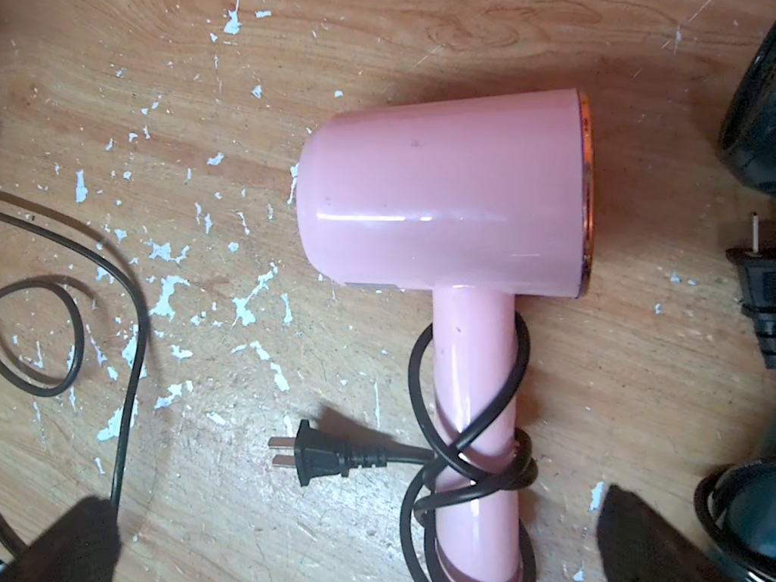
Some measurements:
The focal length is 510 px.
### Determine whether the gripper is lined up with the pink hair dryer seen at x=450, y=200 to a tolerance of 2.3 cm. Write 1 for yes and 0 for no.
0

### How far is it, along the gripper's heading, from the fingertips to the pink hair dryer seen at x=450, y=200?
About 0.107 m.

